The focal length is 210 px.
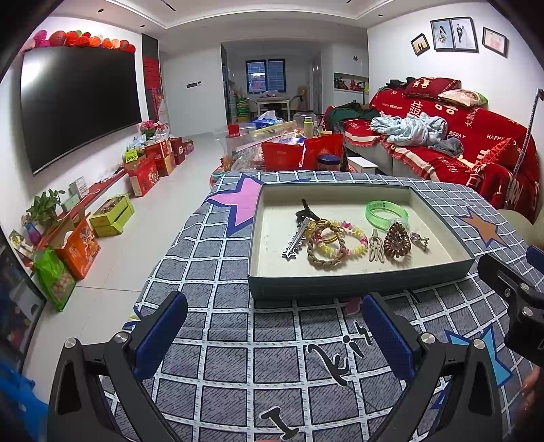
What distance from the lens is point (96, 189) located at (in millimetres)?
1322

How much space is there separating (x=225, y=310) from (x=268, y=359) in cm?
6.7

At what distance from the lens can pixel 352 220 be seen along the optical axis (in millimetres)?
309

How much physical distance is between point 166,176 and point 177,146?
560 mm

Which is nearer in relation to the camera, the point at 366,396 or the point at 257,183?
the point at 366,396

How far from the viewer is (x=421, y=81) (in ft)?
4.421

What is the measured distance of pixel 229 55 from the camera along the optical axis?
13.382 ft

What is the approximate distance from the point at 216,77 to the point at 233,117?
1.403 meters

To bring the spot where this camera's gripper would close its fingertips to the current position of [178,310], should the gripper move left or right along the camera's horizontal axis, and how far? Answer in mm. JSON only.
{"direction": "left", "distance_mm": 49}

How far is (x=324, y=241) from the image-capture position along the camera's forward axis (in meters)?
0.267

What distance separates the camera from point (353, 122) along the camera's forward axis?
82.95 inches

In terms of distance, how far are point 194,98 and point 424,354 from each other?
16.470 ft

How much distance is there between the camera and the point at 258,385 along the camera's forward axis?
0.444 feet

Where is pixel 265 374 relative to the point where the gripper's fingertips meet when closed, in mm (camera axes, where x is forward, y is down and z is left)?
(13, 81, 7)

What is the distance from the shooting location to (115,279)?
3.073ft

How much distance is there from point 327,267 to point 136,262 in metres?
1.222

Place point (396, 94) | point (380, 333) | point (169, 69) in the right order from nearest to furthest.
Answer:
point (380, 333), point (396, 94), point (169, 69)

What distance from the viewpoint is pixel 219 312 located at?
7.69 inches

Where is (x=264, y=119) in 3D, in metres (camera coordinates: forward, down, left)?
(1.056, -0.636, 0.057)

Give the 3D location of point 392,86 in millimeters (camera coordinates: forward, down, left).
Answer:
(1959, -1953, -1579)

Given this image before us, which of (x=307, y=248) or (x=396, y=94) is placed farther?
(x=396, y=94)

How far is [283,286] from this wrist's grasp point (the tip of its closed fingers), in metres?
0.063

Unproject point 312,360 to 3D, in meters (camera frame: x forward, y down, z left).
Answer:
(0.151, 0.107, -0.032)

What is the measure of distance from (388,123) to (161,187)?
2.256 metres

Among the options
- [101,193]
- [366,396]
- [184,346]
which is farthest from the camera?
[101,193]

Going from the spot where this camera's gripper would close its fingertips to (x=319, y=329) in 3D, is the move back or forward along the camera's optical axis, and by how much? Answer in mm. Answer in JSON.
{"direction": "forward", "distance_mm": 45}

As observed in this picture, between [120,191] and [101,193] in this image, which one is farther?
[120,191]
